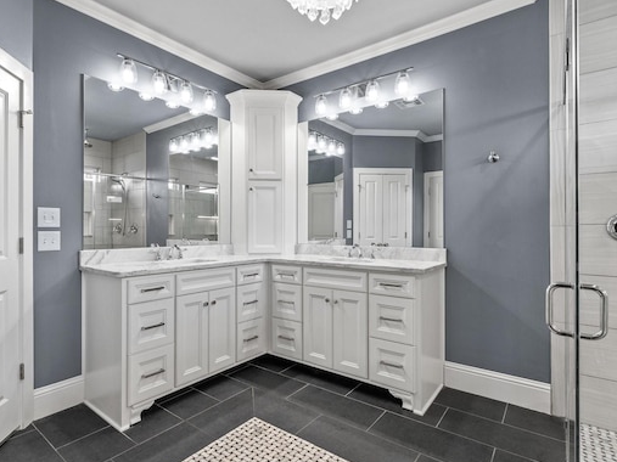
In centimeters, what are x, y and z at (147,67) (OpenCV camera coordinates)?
(-129, -131, 267)

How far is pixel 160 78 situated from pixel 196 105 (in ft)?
1.43

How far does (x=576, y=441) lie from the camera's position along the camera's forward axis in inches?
44.7

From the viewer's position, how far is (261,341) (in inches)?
116

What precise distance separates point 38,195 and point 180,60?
66.1 inches

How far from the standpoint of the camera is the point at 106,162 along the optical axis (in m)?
2.39

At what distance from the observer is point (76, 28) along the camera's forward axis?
2.21 metres

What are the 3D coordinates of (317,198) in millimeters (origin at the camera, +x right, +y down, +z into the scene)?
(69, -317, 3436)

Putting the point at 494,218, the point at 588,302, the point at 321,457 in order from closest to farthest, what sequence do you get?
the point at 321,457 < the point at 588,302 < the point at 494,218

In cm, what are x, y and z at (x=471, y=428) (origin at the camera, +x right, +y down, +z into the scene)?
(93, 114, 211)

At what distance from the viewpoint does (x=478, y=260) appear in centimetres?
261

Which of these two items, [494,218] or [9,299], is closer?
[9,299]

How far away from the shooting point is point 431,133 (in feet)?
9.21

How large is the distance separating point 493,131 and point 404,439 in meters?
2.06

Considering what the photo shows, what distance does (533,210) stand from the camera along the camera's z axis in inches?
95.1

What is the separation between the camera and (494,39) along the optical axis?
8.37ft

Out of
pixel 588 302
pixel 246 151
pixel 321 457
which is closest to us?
pixel 321 457

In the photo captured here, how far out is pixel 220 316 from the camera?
2.59 meters

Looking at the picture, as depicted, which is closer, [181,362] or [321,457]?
[321,457]

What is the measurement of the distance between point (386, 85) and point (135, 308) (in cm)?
260

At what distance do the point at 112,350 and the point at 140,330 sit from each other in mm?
203

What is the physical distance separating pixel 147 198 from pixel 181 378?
1376 mm

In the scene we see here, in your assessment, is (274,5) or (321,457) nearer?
(321,457)
